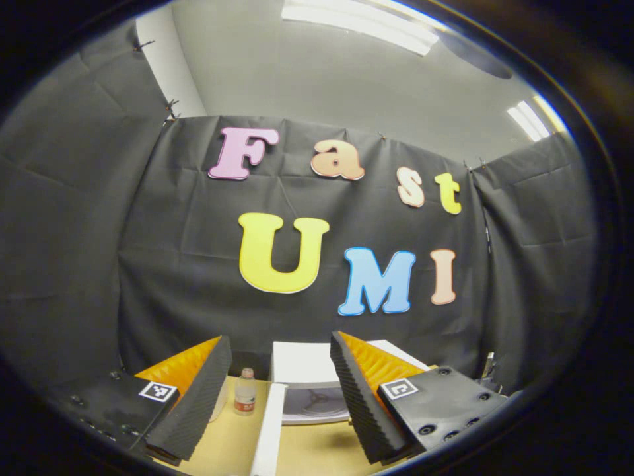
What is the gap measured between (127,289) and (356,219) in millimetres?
1036

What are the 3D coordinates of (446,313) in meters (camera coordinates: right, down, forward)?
(0.709, 0.435, 0.909)

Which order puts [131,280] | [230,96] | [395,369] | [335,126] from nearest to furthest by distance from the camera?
[395,369]
[131,280]
[335,126]
[230,96]

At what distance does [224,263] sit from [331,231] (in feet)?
1.493

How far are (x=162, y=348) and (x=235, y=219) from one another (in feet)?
2.252

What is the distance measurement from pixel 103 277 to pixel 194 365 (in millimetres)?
817

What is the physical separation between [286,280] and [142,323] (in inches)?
25.01

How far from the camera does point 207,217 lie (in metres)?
0.750

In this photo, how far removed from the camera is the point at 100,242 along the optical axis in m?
0.469

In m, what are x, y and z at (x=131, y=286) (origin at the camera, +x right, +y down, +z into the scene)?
(-0.718, 0.221, 0.574)

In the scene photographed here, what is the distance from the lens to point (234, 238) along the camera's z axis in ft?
2.480

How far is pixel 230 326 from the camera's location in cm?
65.9

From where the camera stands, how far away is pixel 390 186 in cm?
101.3

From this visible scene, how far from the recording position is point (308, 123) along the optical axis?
3.385ft

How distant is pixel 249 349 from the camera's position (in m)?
0.655

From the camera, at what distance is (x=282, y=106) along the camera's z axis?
6.612 ft

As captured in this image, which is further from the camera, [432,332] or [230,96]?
[230,96]

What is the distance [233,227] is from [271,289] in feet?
0.999

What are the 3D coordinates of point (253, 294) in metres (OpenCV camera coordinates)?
(-0.226, 0.234, 0.716)

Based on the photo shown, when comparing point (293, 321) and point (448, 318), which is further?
point (448, 318)

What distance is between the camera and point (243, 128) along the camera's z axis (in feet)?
3.041

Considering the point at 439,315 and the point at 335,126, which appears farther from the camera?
the point at 335,126

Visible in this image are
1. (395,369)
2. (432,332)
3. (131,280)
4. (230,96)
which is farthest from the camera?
(230,96)
